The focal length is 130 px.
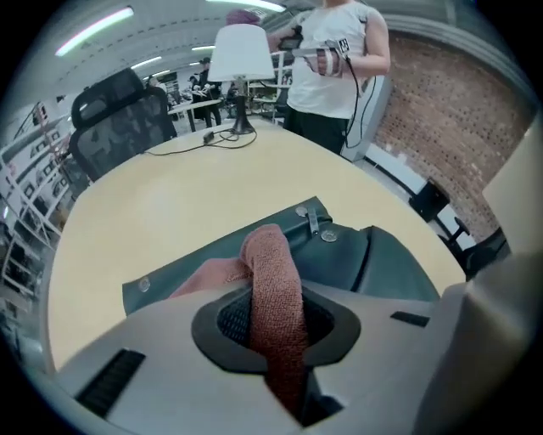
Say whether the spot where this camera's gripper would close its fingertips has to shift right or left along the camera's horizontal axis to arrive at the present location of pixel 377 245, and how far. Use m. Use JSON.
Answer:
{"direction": "right", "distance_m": 0.104}

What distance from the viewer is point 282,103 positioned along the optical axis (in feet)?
6.63

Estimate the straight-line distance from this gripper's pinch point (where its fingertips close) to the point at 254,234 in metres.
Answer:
0.04

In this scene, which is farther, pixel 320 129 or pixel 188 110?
pixel 188 110

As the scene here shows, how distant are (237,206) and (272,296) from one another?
162 millimetres

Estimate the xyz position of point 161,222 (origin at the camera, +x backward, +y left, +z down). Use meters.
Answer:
(-0.181, 0.189, 0.012)

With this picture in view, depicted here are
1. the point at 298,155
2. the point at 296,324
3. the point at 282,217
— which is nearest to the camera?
the point at 296,324

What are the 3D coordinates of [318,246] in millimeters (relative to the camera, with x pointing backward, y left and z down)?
(-129, -50, 33)

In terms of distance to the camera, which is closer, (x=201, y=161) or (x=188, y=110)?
(x=201, y=161)

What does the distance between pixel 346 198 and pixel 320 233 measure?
0.14 meters

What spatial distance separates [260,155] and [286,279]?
321mm

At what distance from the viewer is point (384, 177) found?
1765mm

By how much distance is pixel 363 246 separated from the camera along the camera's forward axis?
0.12m

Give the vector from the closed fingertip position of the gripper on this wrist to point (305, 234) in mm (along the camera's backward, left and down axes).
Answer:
(-45, -33, -29)

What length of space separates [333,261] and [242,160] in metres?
0.30

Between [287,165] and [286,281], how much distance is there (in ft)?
0.90

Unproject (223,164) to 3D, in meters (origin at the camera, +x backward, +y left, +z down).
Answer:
(-0.289, 0.117, -0.124)

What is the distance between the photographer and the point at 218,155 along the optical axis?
12.51 inches

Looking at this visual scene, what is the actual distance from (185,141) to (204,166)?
0.26 metres

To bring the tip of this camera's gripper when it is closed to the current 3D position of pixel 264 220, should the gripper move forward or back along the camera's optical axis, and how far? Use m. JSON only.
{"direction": "forward", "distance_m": 0.057}

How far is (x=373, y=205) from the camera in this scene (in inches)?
8.94

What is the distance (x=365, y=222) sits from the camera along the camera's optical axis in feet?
0.65

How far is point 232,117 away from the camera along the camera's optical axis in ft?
11.63

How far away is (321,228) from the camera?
0.502 feet

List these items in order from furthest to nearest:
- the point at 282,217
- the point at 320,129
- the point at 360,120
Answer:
the point at 360,120 → the point at 320,129 → the point at 282,217

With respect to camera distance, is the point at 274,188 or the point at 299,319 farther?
the point at 274,188

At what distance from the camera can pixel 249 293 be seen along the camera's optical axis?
0.250ft
